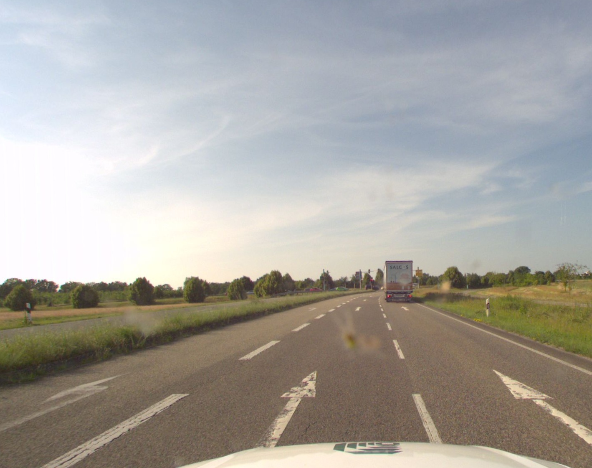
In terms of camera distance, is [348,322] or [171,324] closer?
[171,324]

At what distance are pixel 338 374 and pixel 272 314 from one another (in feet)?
57.7

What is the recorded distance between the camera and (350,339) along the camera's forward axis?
37.6 feet

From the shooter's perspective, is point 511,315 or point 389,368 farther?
point 511,315

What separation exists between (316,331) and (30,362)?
7952 millimetres

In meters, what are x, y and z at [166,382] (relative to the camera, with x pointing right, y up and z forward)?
(-2.13, -2.48, 6.99)

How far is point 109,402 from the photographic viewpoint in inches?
225

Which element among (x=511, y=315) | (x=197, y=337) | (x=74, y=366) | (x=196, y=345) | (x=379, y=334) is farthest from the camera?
(x=511, y=315)

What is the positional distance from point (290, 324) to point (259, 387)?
36.8 ft

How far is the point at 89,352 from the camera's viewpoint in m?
9.83

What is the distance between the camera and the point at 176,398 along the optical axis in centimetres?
577

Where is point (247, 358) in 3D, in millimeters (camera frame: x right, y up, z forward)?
(-1036, -2716, 8958)

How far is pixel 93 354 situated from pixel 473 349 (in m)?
8.81

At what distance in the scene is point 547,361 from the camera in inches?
279

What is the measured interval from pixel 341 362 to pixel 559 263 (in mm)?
41466

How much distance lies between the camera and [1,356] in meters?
7.83

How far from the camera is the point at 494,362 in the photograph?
716 cm

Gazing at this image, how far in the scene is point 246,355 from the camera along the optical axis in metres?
9.26

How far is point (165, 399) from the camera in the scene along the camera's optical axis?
578cm

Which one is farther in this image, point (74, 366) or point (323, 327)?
point (323, 327)

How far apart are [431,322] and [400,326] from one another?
2.21m

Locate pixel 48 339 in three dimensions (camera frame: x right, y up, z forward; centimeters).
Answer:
(-517, -227, 937)

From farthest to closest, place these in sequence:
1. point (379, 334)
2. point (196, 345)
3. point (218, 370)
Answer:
1. point (379, 334)
2. point (196, 345)
3. point (218, 370)
